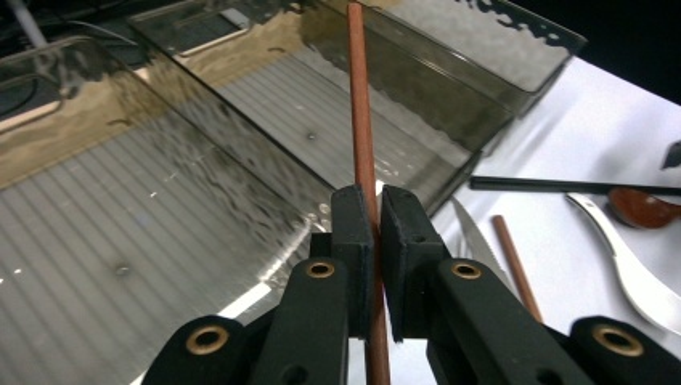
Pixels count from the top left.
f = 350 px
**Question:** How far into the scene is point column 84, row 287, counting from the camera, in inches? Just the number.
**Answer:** 8.5

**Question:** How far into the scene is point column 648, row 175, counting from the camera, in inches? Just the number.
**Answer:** 13.7

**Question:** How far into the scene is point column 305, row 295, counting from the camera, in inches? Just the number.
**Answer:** 2.5

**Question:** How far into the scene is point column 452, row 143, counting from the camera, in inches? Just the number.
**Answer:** 12.5

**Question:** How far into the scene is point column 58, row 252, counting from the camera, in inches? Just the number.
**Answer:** 8.9

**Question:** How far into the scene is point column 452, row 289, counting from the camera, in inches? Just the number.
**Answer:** 2.6

